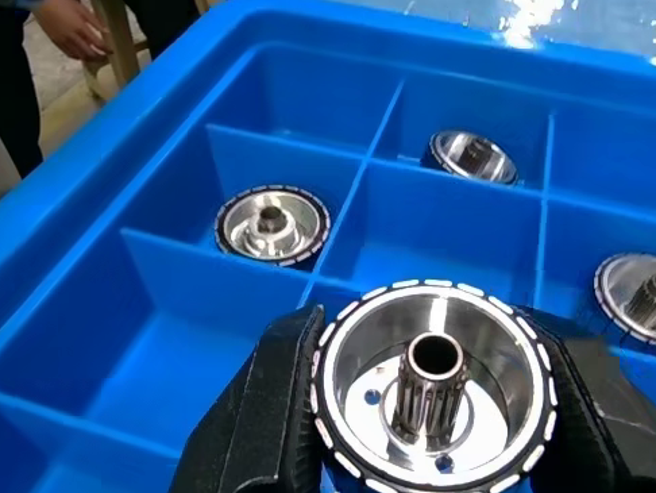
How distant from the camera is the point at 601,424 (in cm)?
6.4

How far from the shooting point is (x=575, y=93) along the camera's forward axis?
17.0cm

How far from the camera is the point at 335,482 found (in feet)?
0.244

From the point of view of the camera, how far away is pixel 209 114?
171mm

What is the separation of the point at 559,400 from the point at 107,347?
0.372 feet

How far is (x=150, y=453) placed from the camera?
4.11 inches

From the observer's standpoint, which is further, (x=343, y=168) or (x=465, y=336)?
(x=343, y=168)

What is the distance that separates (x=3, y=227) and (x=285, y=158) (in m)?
0.078

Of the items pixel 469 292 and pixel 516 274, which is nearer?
pixel 469 292

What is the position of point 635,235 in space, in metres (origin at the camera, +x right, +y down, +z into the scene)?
(0.088, -0.003, 0.147)

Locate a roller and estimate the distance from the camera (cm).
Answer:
(433, 407), 7.2 cm

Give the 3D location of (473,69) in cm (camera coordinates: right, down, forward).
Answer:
(4.8, -5.8, 17.6)

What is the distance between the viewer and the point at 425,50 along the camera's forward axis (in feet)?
0.582

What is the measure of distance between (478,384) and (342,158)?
94mm

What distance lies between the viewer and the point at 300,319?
0.298 feet

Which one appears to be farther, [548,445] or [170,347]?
[170,347]

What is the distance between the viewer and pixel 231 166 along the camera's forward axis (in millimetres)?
174
